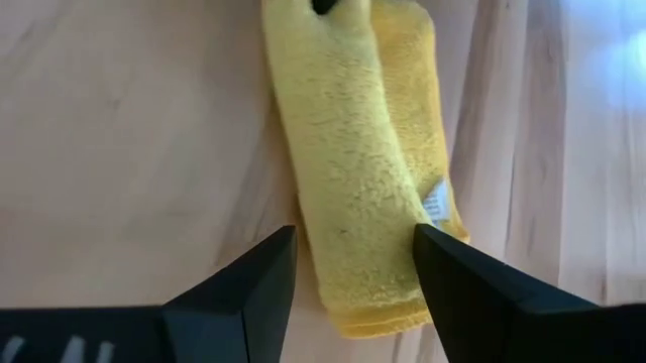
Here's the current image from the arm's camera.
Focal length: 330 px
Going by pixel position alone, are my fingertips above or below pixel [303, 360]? above
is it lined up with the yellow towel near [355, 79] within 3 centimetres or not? no
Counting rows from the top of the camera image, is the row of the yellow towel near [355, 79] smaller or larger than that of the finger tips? smaller
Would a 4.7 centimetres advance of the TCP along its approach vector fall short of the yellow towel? no
